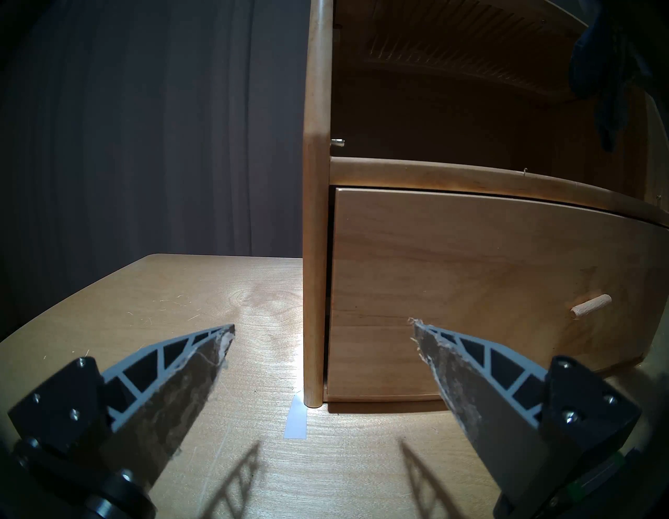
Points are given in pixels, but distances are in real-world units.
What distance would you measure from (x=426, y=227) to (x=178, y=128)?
1075 millimetres

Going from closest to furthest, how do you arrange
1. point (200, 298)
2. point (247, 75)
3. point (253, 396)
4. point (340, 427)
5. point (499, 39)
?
1. point (340, 427)
2. point (253, 396)
3. point (499, 39)
4. point (200, 298)
5. point (247, 75)

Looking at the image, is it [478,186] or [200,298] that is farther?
[200,298]

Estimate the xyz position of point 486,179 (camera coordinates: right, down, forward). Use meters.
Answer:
(0.088, -0.044, 0.134)

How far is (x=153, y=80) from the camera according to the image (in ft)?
2.696

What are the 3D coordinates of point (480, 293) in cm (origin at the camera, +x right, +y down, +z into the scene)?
(9.2, 2.2, 15.0)

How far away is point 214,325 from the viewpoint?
0.281m

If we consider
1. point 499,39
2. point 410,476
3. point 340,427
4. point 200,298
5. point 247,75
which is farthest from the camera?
point 247,75

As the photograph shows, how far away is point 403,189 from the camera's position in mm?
138

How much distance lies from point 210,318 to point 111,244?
1.096 m

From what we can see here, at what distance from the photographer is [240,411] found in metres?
0.175

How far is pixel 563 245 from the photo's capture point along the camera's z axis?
14.0cm

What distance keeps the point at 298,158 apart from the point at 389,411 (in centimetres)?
88.7

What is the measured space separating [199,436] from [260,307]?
0.594 ft

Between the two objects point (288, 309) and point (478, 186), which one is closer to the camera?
point (478, 186)

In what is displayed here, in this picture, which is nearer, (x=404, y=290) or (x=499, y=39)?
(x=404, y=290)

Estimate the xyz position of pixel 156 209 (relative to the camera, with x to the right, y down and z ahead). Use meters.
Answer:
(-0.699, -0.196, 0.952)

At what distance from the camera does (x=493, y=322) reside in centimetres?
15.7

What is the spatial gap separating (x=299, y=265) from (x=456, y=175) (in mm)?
379

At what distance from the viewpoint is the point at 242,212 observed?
95.1cm

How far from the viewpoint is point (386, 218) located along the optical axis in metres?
0.134

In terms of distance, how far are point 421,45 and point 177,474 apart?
0.455 metres

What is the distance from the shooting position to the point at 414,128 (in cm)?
43.4
